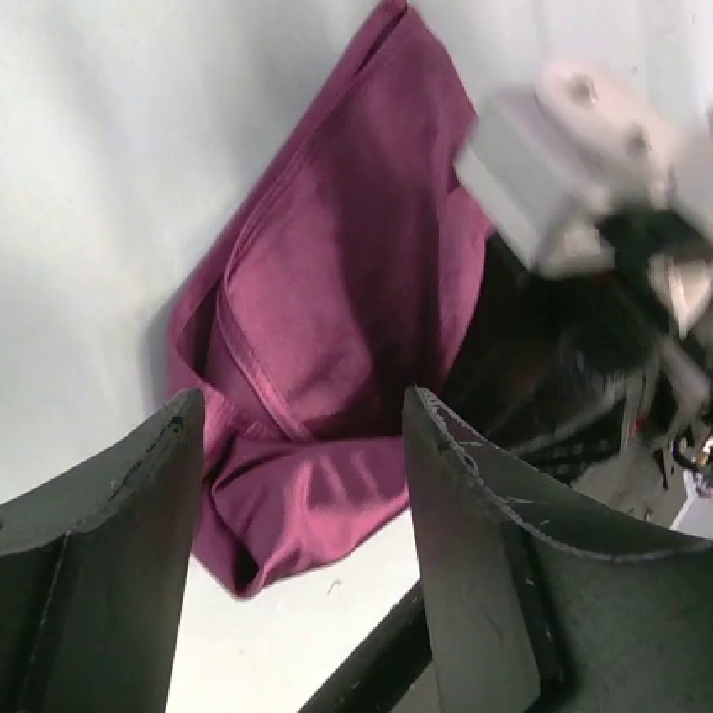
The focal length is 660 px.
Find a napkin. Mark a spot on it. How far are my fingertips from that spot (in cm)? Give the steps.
Where the fingertips would meet: pixel (288, 398), depth ≈ 14.9 cm
Napkin: pixel (338, 305), depth ≈ 25.5 cm
Ahead = object depth - fingertip depth = 25.5 - 14.9 = 10.6 cm
Right of the fingertips ≈ 1.8 cm
Down from the fingertips ≈ -2.4 cm
Total distance = √(ahead² + right² + down²) = √(10.6² + 1.8² + (-2.4)²) = 11.0 cm
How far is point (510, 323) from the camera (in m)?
0.22
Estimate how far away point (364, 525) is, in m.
0.22
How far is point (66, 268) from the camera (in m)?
0.19
